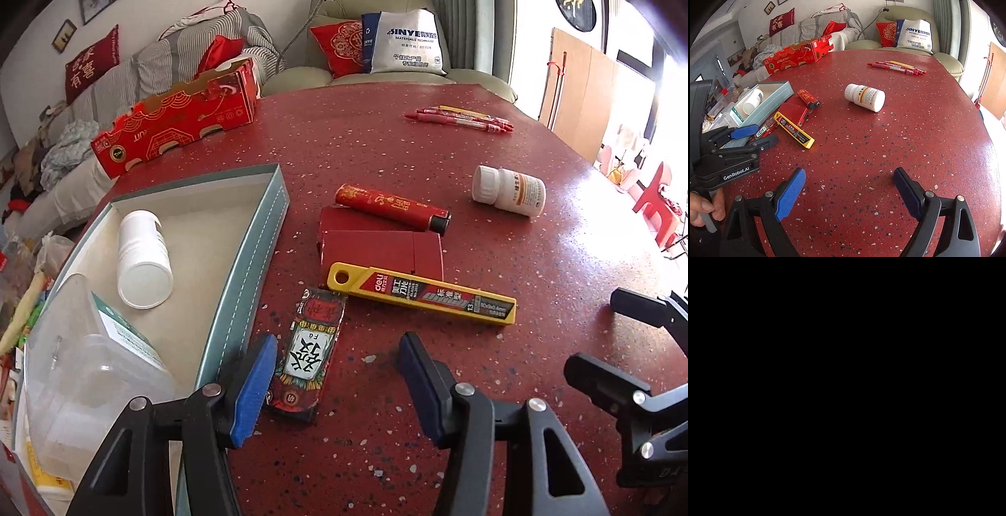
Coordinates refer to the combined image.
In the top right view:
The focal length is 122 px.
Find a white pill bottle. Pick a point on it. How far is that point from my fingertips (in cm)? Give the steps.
Where the fingertips would meet: at (850, 169), depth ≈ 12.9 cm
White pill bottle: at (865, 97), depth ≈ 16.4 cm
Forward = object depth − fingertip depth = 16.4 − 12.9 = 3.5 cm
Right of the fingertips ≈ 2.1 cm
Down from the fingertips ≈ -9.0 cm
Total distance = √(forward² + right² + down²) = √(3.5² + 2.1² + (-9.0)²) = 9.9 cm
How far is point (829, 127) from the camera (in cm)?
17.2
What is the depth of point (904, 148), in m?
0.135
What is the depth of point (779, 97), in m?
0.214
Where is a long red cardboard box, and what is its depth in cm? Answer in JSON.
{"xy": [798, 55], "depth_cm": 38.6}
